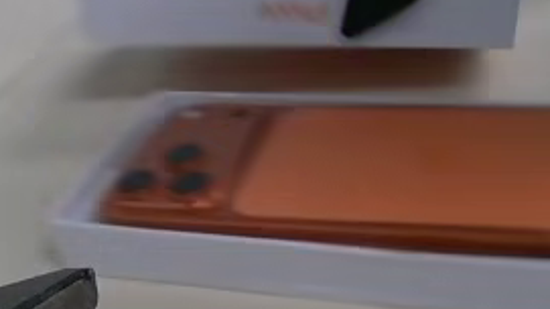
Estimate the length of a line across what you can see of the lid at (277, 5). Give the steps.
True size ≈ 18.0 cm
Edges: (80, 5), (518, 5)
Size in pixels = 518 − 80 = 438 px
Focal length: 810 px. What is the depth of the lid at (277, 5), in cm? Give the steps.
Depth = focal length × true size / size in pixels = 810 × 18.0 / 438 = 33.3 cm
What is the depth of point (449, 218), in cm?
22.3
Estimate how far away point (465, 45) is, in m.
0.324
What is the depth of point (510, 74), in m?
0.335
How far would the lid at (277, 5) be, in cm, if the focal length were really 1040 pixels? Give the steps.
Depth = focal length × true size / size in pixels = 1040 × 18.0 / 438 = 42.7 cm
